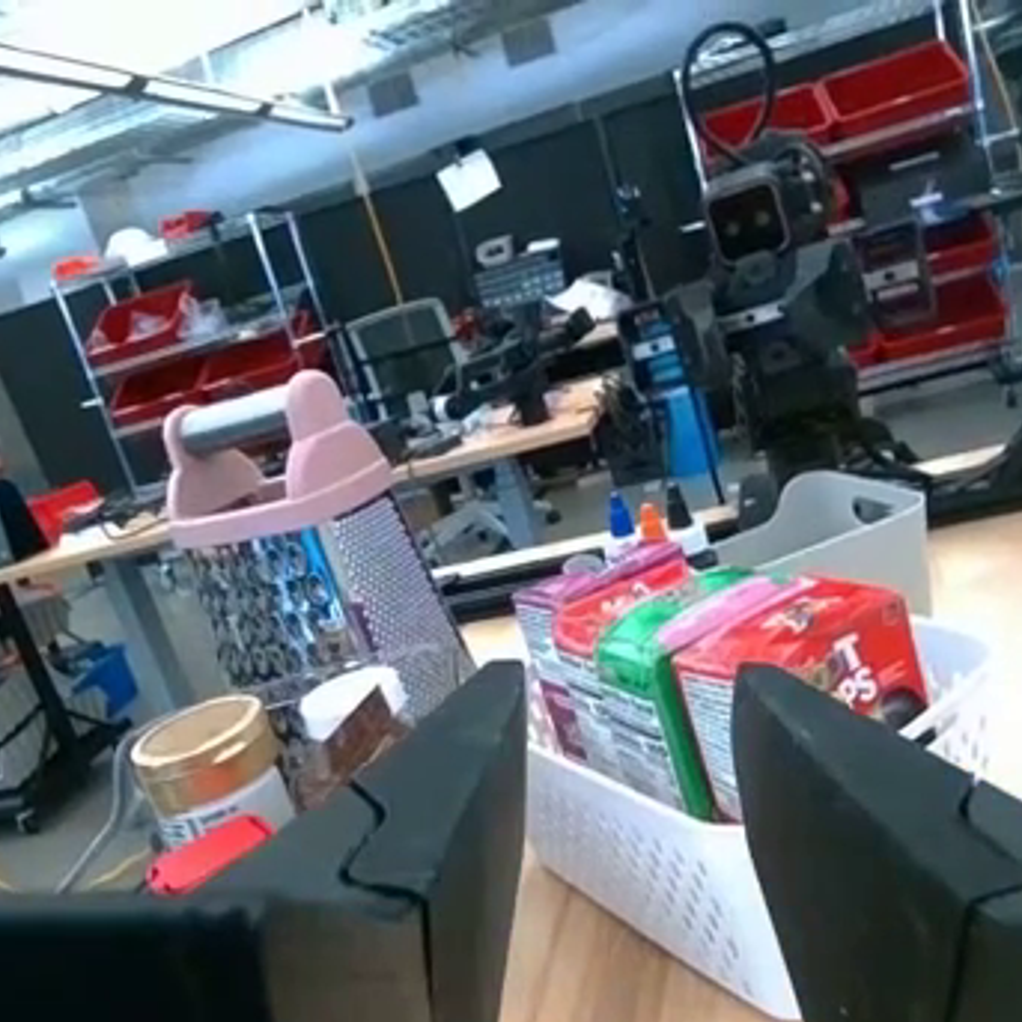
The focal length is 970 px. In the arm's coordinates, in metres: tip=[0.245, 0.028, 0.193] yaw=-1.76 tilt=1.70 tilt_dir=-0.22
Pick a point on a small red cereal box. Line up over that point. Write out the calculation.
Small red cereal box: pixel (841, 639)
Where the gripper would land: below the image
Offset right in the image ≈ 0.069 m
Offset up in the image ≈ 0.199 m
Image right, in the arm's axes = (cos(yaw), sin(yaw)) = (cos(-1.76), sin(-1.76)) = (-0.188, -0.982)
Image up, in the arm's axes = (-sin(yaw), cos(yaw)) = (0.982, -0.188)
Move = offset right × image right + offset up × image up = 0.069 × (-0.188, -0.982) + 0.199 × (0.982, -0.188) = (0.182, -0.105) m
Target = tip + move = (0.245, 0.028) + (0.182, -0.105) = (0.427, -0.077) m
Length of the move = √(0.182² + (-0.105)²) = 0.210 m
Lined up before the move (within 0.02 m)? 0.210 ≥ 0.02, so no
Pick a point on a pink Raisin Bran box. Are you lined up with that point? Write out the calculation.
Pink Raisin Bran box: pixel (534, 600)
Where the gripper would land: below the image
Offset right in the image ≈ -0.034 m
Offset up in the image ≈ 0.307 m
Image right, in the arm's axes = (cos(yaw), sin(yaw)) = (cos(-1.76), sin(-1.76)) = (-0.188, -0.982)
Image up, in the arm's axes = (-sin(yaw), cos(yaw)) = (0.982, -0.188)
Move = offset right × image right + offset up × image up = -0.034 × (-0.188, -0.982) + 0.307 × (0.982, -0.188) = (0.308, -0.024) m
Target = tip + move = (0.245, 0.028) + (0.308, -0.024) = (0.553, 0.004) m
Length of the move = √(0.308² + (-0.024)²) = 0.309 m
Lined up (within 0.02 m)? 0.309 ≥ 0.02, so no
